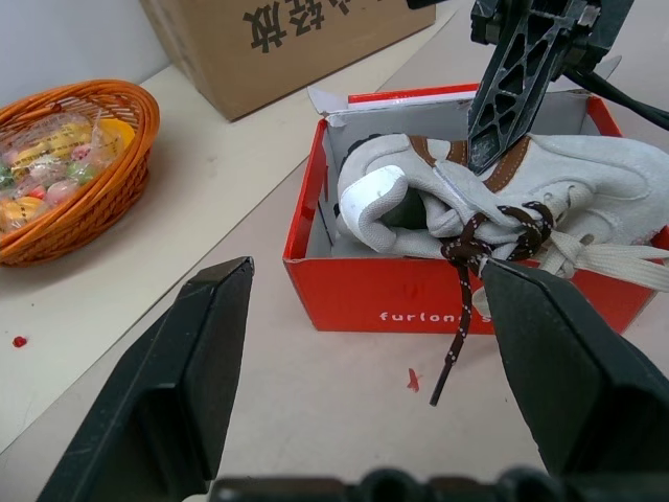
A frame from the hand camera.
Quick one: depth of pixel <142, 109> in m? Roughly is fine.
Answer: 0.43 m
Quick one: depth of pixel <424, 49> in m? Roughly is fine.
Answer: 0.55 m
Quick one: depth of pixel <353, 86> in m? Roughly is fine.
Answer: 0.51 m
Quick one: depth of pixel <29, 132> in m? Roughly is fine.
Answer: 0.46 m
